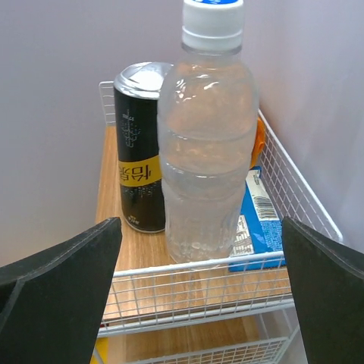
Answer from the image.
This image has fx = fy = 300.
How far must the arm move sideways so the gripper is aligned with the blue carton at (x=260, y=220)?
5.8 centimeters to the right.
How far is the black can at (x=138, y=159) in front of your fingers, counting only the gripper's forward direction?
8.5 centimeters.
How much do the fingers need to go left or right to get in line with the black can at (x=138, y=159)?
5.0 centimeters to the left.
